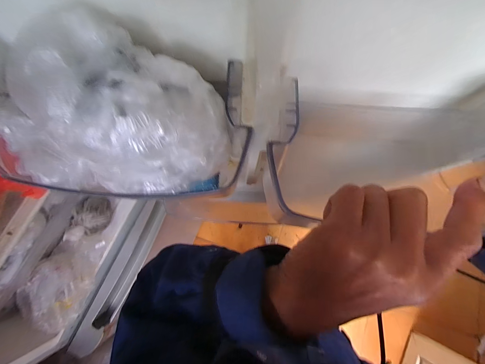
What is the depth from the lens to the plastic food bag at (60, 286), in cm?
54.2
